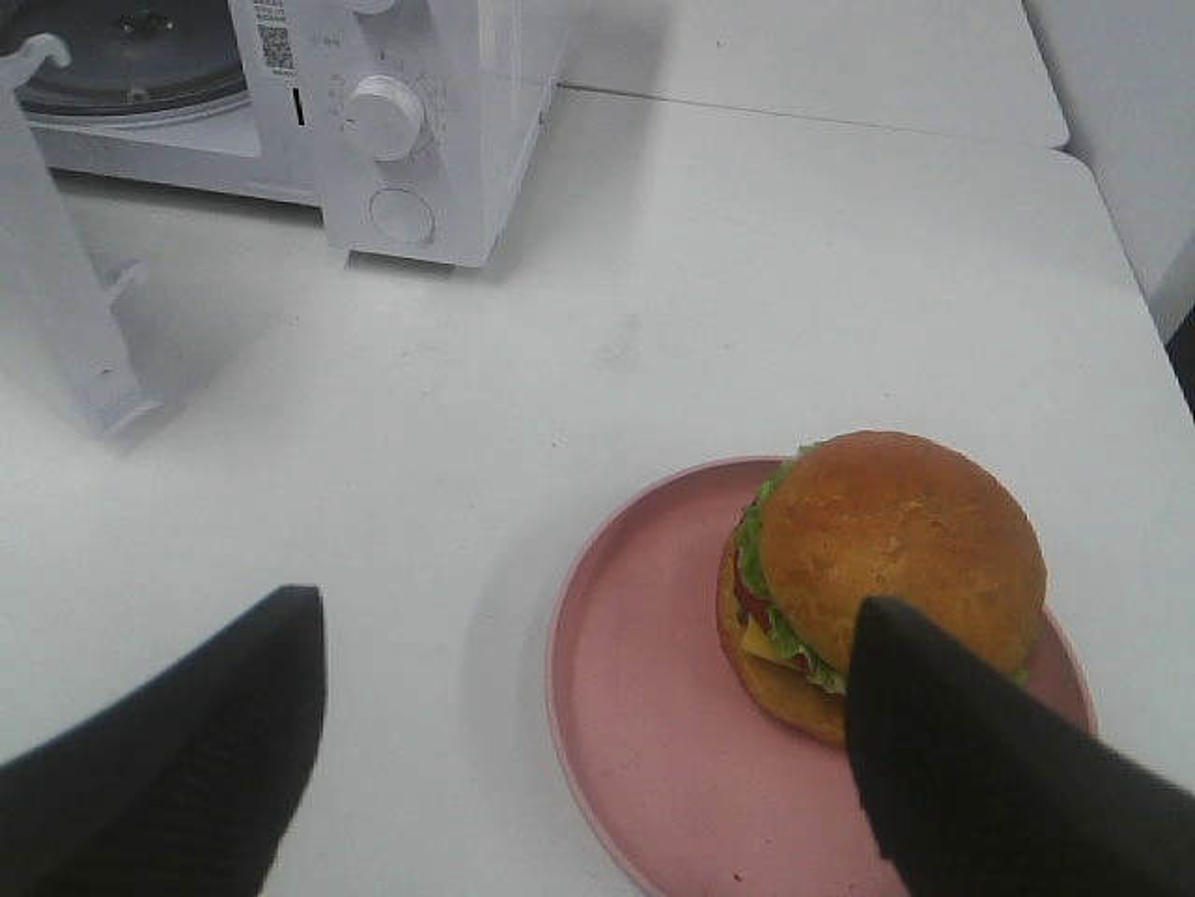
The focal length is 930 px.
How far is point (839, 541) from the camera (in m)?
0.296
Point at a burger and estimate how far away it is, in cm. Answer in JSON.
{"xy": [878, 582], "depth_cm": 28.9}
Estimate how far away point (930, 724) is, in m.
0.099
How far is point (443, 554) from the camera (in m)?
0.413
